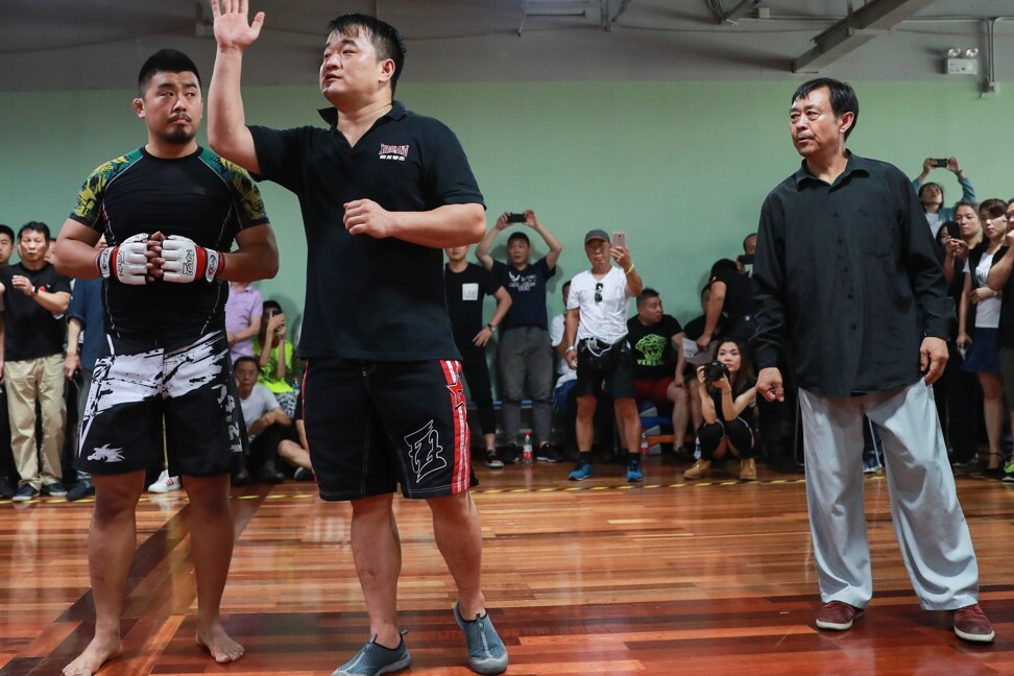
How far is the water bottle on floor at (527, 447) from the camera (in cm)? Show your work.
Edge pixels: (527, 430), (528, 464)
True span ≈ 27.1 cm
Span in pixels = sqrt((528 - 527)^2 + (464 - 430)^2) = 34 px
Focal length ≈ 930 px
Distance from the camera = focal length * true span / span in pixels = 930 * 27.1 / 34 = 741.3 cm
